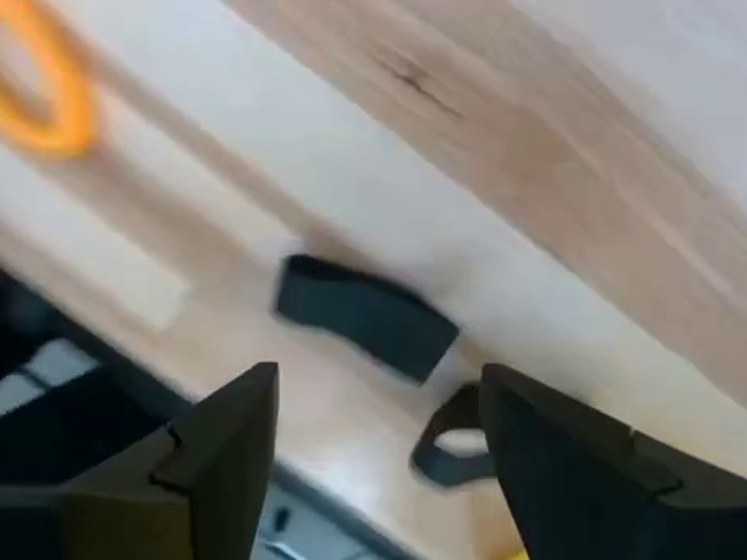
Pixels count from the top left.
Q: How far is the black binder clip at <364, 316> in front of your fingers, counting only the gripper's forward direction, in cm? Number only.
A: 5.1
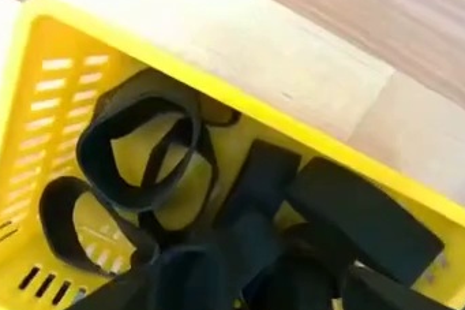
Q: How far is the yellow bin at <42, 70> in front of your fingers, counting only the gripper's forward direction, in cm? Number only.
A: 4.4
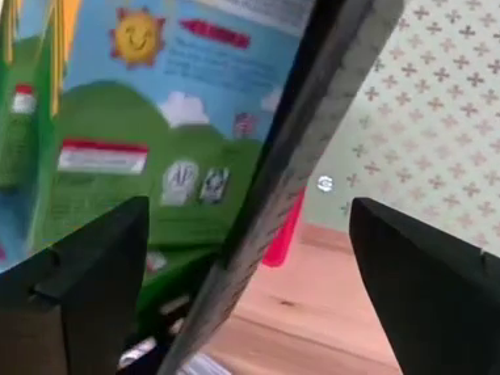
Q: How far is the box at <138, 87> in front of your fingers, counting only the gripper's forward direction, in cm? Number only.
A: 0.9
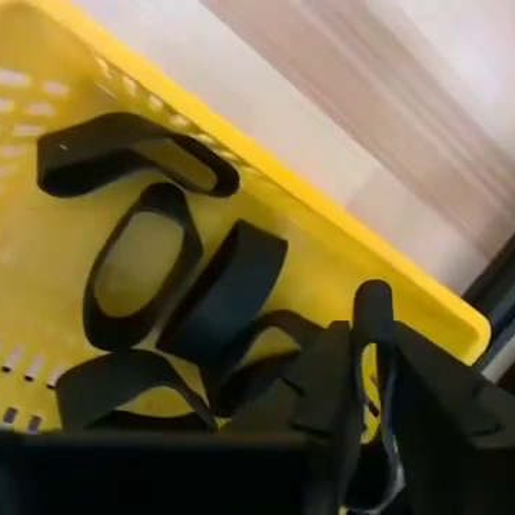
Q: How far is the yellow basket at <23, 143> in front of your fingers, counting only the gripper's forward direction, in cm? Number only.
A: 3.8
